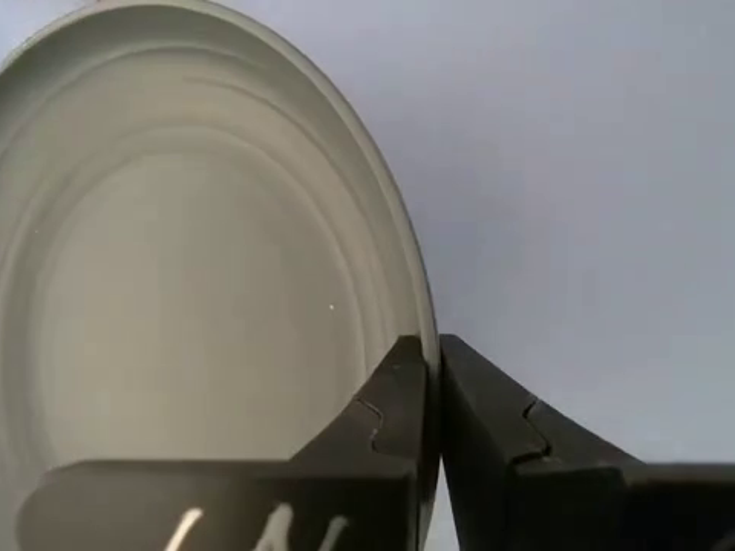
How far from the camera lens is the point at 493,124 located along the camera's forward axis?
0.603 ft

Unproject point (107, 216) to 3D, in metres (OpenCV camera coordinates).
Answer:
(-0.077, -0.018, 0.149)

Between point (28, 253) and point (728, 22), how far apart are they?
0.232 m

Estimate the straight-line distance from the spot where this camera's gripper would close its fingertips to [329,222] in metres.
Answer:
0.043

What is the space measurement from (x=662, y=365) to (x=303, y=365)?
0.126 meters

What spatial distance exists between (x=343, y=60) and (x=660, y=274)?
0.481ft

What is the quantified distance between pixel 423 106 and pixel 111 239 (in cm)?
12.1

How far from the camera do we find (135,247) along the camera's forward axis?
5.76 inches

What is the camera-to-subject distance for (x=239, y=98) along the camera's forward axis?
5.09 inches

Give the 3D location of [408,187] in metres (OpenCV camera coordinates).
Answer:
(0.017, -0.035, 0.200)

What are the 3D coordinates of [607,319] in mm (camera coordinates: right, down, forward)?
(86, 16, 175)

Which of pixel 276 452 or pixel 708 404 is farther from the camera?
pixel 708 404

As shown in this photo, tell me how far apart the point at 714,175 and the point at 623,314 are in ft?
0.176

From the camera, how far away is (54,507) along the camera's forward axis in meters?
0.036

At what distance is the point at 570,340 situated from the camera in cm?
18.1

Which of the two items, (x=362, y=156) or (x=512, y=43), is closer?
(x=362, y=156)

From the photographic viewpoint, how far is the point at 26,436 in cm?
16.1

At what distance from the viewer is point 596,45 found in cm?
16.6

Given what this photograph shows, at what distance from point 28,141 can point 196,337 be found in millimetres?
80

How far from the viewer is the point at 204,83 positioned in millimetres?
132

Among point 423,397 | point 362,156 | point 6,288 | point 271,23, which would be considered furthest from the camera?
point 271,23

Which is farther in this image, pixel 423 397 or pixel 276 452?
pixel 276 452

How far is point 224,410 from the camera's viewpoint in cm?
13.8

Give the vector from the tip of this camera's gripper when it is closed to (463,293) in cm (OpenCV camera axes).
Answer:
(2.5, -1.3, 8.7)

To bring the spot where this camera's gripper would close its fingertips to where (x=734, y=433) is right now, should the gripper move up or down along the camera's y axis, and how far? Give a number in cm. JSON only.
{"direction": "down", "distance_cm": 3.4}

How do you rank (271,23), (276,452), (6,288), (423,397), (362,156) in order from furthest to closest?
(271,23)
(6,288)
(276,452)
(362,156)
(423,397)

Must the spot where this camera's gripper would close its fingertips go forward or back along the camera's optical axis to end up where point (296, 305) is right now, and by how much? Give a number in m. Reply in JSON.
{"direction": "forward", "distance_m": 0.021}
